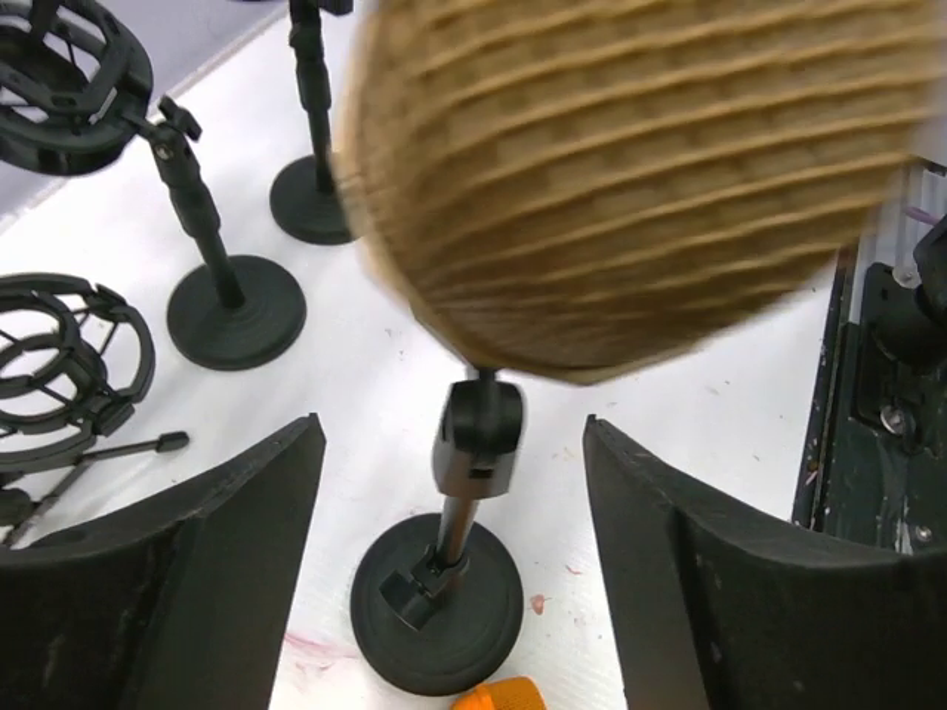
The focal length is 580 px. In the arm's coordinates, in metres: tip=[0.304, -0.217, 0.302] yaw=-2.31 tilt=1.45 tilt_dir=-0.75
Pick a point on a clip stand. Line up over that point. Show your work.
Clip stand: pixel (455, 605)
Spot straight below the gripper: (452, 435)
Offset right in the picture ≈ 0.016 m
Offset up in the picture ≈ 0.008 m (as if seen from straight overhead; perspective puts the point's pixel below the landing spot)
Picture right, in the arm's axes = (cos(yaw), sin(yaw)) = (cos(-2.31), sin(-2.31)) = (-0.674, -0.739)
Picture up, in the arm's axes = (-sin(yaw), cos(yaw)) = (0.739, -0.674)
Move = offset right · picture right + offset up · picture up = 0.016 · (-0.674, -0.739) + 0.008 · (0.739, -0.674) = (-0.005, -0.017) m
New position = tip + move = (0.304, -0.217) + (-0.005, -0.017) = (0.299, -0.234) m
Distance to move = √((-0.005)² + (-0.017)²) = 0.018 m
Already lined up (within 0.02 m)? 0.018 < 0.02, so yes
